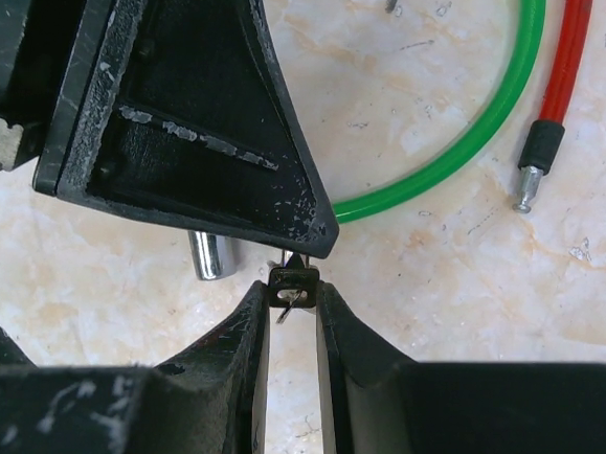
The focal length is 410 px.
Depth reading at the spot at (305, 337)?
1: 9.0 in 2: 13.3 in
-> 1: 9.0 in
Depth reading at the spot at (46, 239)?
1: 28.6 in 2: 16.4 in 3: 9.4 in 4: 5.4 in
-> 3: 9.4 in
Depth reading at the spot at (6, 273)?
1: 9.4 in 2: 38.1 in 3: 19.0 in 4: 4.7 in
-> 1: 9.4 in
Depth reading at the spot at (545, 245)?
1: 8.7 in 2: 4.9 in 3: 2.7 in
-> 1: 8.7 in
Depth reading at the spot at (220, 258)?
1: 21.8 in 2: 35.0 in 3: 8.4 in 4: 13.5 in
-> 3: 8.4 in
Depth reading at the spot at (115, 137)?
1: 4.0 in 2: 2.2 in
-> 1: 4.0 in
Can you estimate how far the spot at (2, 354) is from the spot at (6, 273)?
1: 1.9 in 2: 3.6 in
-> 1: 1.9 in
